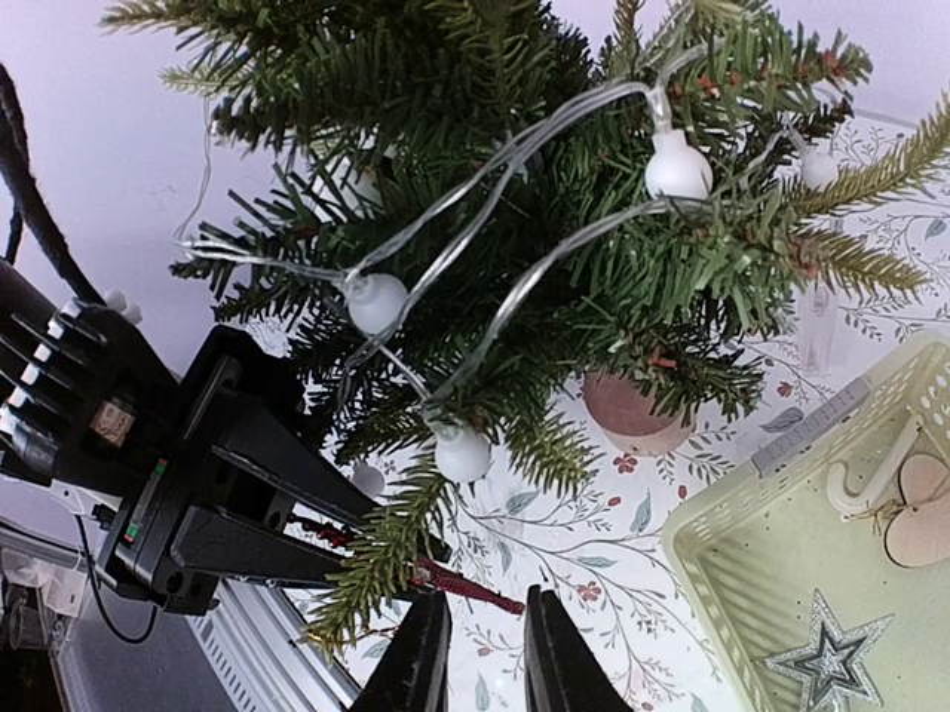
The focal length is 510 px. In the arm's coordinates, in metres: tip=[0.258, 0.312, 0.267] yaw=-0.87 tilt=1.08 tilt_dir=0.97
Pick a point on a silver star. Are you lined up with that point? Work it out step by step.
Silver star: pixel (829, 668)
Where the gripper would land if lowered straight down: (662, 618)
Gap right in the image ≈ 0.106 m
Gap up in the image ≈ -0.056 m
Image right, in the arm's axes = (cos(yaw), sin(yaw)) = (cos(-0.87), sin(-0.87)) = (0.645, -0.764)
Image up, in the arm's axes = (-sin(yaw), cos(yaw)) = (0.764, 0.645)
Move = gap right * image right + gap up * image up = 0.106 * (0.645, -0.764) + (-0.056) * (0.764, 0.645) = (0.026, -0.117) m
Target = tip + move = (0.258, 0.312) + (0.026, -0.117) = (0.284, 0.195) m
Length of the move = sqrt(0.026^2 + (-0.117)^2) = 0.120 m
Lined up (within 0.02 m)? 0.120 >= 0.02, so no
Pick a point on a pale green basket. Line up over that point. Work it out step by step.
Pale green basket: pixel (760, 540)
Where the gripper would land if lowered straight down: (662, 618)
Gap right in the image ≈ 0.073 m
Gap up in the image ≈ 0.040 m
Image right, in the arm's axes = (cos(yaw), sin(yaw)) = (cos(-0.87), sin(-0.87)) = (0.645, -0.764)
Image up, in the arm's axes = (-sin(yaw), cos(yaw)) = (0.764, 0.645)
Move = gap right * image right + gap up * image up = 0.073 * (0.645, -0.764) + 0.040 * (0.764, 0.645) = (0.078, -0.030) m
Target = tip + move = (0.258, 0.312) + (0.078, -0.030) = (0.336, 0.282) m
Length of the move = sqrt(0.078^2 + (-0.030)^2) = 0.084 m
Already lined up (within 0.02 m)? 0.084 >= 0.02, so no
